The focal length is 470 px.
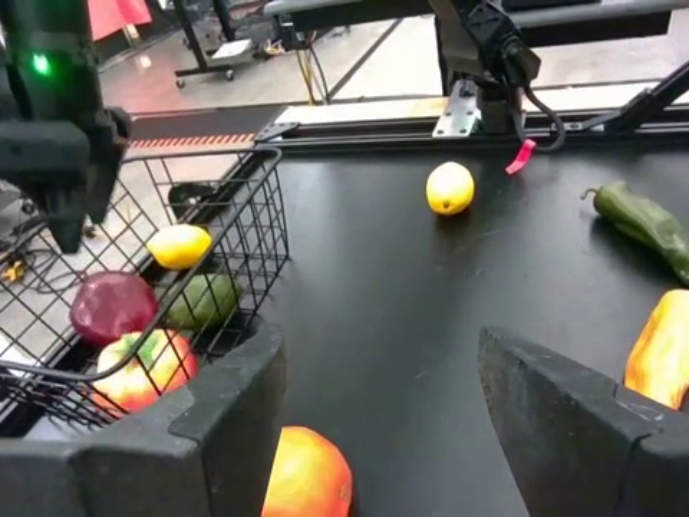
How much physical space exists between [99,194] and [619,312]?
44.1 cm

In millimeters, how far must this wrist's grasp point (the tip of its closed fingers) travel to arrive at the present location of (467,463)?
240

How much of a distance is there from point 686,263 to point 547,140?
0.26 metres

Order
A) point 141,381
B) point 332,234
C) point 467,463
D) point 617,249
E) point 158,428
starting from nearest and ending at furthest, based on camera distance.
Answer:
point 158,428
point 467,463
point 141,381
point 617,249
point 332,234

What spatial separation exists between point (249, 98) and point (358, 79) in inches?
32.98

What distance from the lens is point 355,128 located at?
73.2 centimetres

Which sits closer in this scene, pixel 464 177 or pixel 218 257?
pixel 464 177

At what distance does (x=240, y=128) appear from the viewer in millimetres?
3087

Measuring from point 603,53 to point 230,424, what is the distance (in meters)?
3.29

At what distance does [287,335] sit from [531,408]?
0.36 meters

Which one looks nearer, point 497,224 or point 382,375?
point 382,375

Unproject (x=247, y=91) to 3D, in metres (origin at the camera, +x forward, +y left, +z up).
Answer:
(3.627, 0.756, 1.304)

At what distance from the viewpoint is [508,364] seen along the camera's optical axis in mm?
89

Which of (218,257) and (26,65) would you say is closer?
(26,65)

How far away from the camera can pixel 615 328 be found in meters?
0.36

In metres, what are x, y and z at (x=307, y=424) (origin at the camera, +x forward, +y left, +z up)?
(0.356, 0.028, -0.128)

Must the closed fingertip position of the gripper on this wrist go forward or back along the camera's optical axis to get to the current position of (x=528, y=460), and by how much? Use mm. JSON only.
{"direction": "back", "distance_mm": 27}

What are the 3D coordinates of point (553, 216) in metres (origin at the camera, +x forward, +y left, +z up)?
(0.478, -0.215, 0.044)

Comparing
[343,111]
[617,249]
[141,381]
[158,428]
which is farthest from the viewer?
[343,111]

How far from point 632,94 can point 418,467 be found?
22.70 inches

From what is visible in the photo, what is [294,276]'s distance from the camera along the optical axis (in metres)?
0.50

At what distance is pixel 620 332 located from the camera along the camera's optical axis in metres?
0.36

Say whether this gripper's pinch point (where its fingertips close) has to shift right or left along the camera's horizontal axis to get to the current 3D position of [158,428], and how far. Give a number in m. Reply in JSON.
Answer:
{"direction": "left", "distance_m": 0.034}

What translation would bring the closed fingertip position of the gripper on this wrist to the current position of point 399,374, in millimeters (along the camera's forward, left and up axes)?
(264, -35, -73)

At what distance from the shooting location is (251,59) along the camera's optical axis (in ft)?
13.83

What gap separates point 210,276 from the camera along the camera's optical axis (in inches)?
18.10

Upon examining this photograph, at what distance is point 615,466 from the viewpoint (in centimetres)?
6.1
